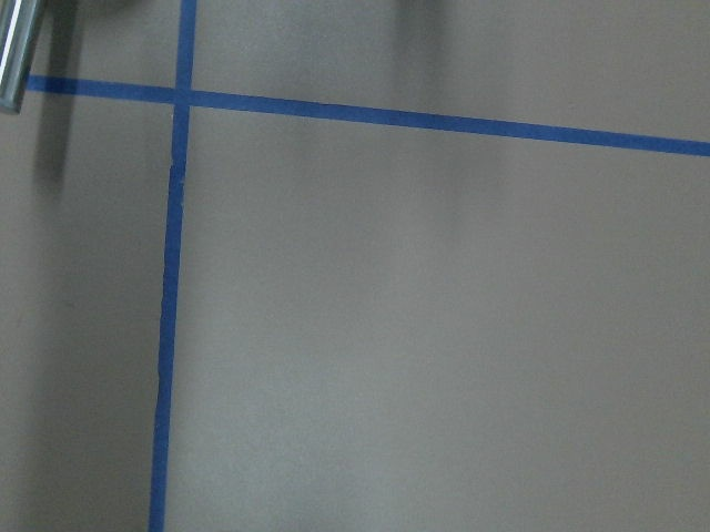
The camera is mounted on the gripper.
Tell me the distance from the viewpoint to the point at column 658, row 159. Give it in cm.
It's about 36.3 cm away.

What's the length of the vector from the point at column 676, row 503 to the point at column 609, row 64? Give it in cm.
Roughly 32.4 cm in a straight line.

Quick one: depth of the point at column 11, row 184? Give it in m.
The camera is 0.322 m from the point at column 11, row 184.

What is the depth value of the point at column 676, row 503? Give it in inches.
That's 14.9 in.

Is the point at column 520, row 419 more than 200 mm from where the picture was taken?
Yep

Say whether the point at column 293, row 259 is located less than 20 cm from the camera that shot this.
Nope

